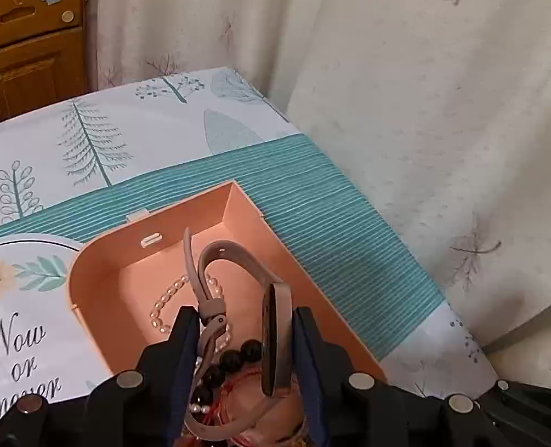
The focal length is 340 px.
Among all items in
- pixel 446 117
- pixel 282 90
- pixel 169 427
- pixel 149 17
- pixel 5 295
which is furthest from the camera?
pixel 149 17

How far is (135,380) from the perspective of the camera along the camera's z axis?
7.3cm

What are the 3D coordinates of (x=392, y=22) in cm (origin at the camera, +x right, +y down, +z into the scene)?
(9.9, -16.3, 22.7)

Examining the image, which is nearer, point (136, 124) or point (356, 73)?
point (356, 73)

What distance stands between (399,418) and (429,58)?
0.253m

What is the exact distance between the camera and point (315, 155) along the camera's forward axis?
1.159ft

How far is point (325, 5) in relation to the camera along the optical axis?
26.8 cm

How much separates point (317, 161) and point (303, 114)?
0.059 metres

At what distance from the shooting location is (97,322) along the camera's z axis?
0.178 metres

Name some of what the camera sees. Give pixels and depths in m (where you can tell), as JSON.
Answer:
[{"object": "peach box", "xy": [111, 267], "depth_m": 0.201}, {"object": "taupe watch", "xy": [275, 343], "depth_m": 0.112}, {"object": "pearl strand", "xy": [168, 305]}]

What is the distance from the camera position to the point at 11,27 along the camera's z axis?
0.499 meters

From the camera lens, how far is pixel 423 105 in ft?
0.820

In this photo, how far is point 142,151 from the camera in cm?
28.8

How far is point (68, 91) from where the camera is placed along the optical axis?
750 millimetres

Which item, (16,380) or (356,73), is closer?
(16,380)

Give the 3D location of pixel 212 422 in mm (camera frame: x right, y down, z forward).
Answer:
(-33, 113, 165)

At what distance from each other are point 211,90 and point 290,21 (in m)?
0.136

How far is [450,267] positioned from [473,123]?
139mm
